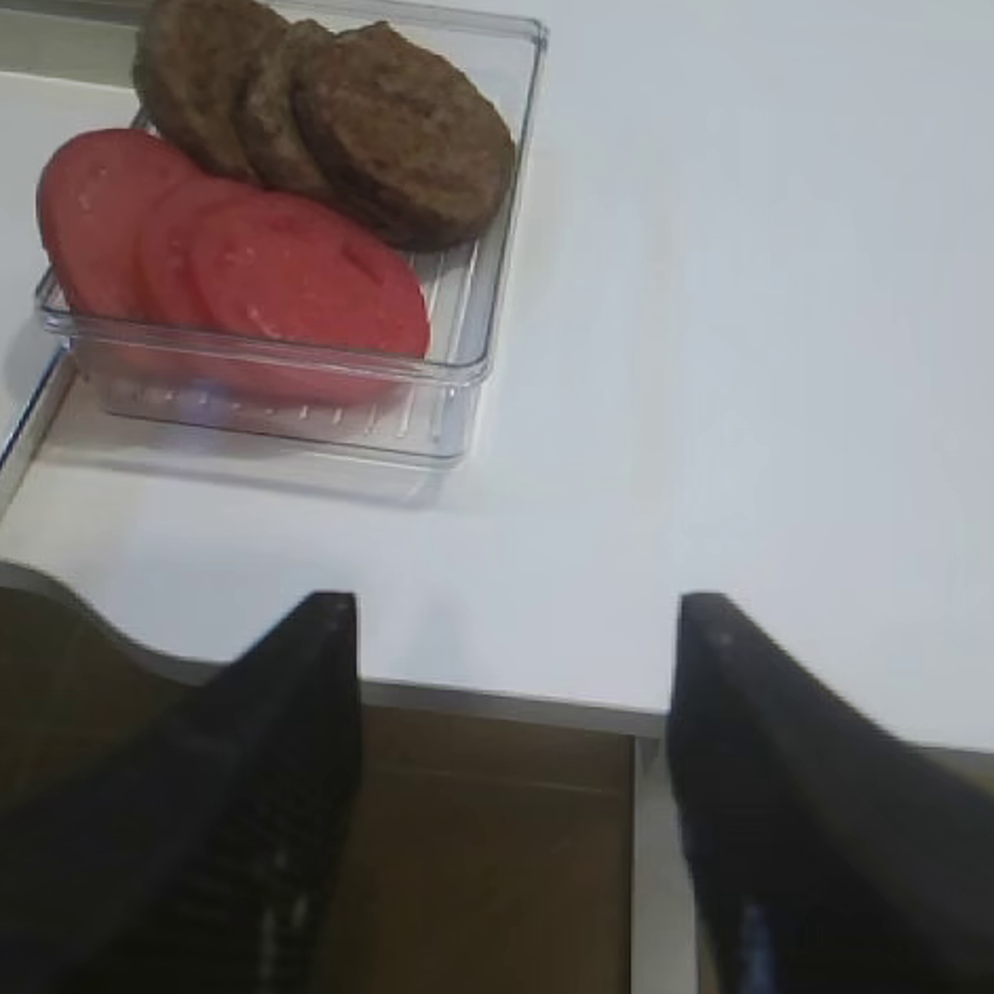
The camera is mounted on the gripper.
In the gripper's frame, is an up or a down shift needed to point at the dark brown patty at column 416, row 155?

Up.

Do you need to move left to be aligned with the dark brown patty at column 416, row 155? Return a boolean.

True

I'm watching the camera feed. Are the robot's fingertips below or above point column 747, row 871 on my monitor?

Above.

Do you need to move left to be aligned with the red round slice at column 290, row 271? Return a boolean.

True

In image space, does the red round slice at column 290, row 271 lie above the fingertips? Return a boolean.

True.

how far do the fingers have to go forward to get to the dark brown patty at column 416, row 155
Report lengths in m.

0.288 m.

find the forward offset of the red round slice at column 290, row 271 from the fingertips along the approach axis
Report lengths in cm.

23.8 cm.

